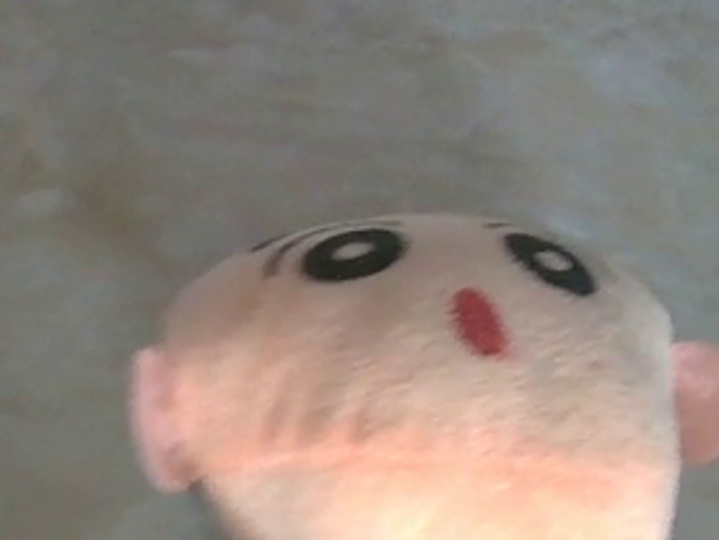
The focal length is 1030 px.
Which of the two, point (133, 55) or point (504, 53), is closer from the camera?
point (133, 55)

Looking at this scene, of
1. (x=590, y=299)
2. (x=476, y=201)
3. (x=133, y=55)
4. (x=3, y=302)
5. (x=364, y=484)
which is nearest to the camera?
(x=364, y=484)

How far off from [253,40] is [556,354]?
0.240m

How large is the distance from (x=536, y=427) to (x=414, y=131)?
201 millimetres

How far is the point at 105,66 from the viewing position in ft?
1.246

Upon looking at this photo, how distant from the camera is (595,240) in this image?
0.353m

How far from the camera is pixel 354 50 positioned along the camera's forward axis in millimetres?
405

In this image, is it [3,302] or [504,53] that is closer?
[3,302]

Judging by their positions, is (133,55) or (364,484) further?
(133,55)

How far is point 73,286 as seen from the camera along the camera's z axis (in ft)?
1.013

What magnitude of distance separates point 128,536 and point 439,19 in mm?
257

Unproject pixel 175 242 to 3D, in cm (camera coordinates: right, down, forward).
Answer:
(-6.0, -0.9, 32.6)

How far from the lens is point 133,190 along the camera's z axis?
339 millimetres

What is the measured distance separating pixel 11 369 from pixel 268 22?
0.622ft

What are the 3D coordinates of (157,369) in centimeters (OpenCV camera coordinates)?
(-4.2, 2.1, 21.1)

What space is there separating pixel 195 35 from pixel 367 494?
25.7cm

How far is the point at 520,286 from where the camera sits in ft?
0.693

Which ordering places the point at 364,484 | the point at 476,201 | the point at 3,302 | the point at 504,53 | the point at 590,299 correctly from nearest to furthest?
1. the point at 364,484
2. the point at 590,299
3. the point at 3,302
4. the point at 476,201
5. the point at 504,53

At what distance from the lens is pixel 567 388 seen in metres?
0.199

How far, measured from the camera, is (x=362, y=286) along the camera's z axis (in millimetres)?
204

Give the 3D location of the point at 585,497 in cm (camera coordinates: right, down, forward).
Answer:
(4.1, 4.2, 19.3)

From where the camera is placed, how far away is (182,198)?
340mm

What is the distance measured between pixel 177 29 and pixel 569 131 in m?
0.156
